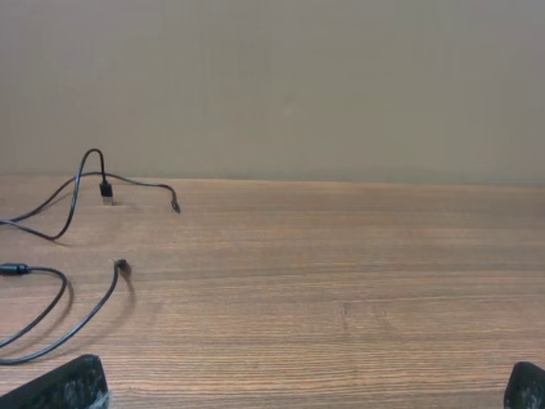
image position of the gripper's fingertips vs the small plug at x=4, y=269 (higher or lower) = Lower.
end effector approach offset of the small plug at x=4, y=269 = 0.266 metres.
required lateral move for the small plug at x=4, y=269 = Left.
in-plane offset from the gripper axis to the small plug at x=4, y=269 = Left 0.292 metres and down 0.132 metres.
